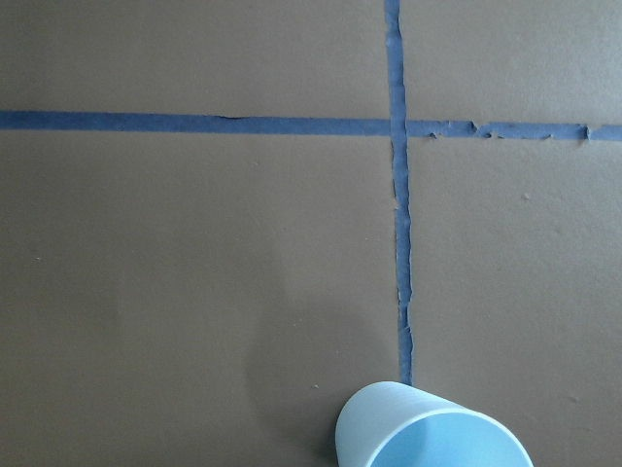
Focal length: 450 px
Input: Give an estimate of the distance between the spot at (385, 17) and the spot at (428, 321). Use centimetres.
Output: 18.1 centimetres.
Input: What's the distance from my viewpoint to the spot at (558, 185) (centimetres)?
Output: 28.2 centimetres.
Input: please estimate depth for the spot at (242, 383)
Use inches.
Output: 9.7 inches.
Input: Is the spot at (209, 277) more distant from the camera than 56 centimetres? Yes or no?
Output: No.
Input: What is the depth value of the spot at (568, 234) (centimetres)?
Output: 28.2 centimetres.
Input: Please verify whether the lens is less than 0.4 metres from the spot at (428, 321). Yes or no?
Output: Yes.
